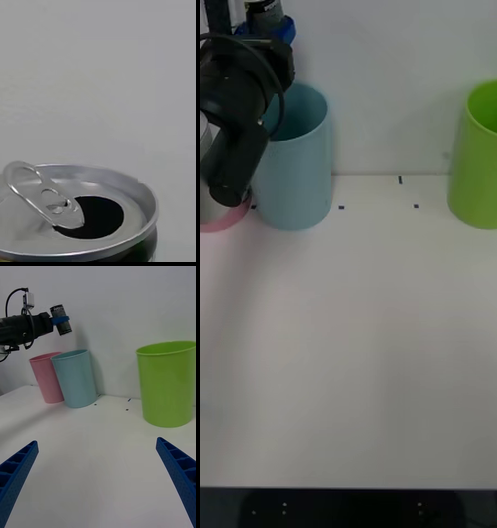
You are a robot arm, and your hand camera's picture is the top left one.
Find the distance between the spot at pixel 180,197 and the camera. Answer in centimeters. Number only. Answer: 21.2
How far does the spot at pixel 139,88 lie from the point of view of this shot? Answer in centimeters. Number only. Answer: 19.4
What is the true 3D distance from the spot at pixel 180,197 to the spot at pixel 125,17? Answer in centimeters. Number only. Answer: 10.5
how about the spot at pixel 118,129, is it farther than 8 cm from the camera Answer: yes
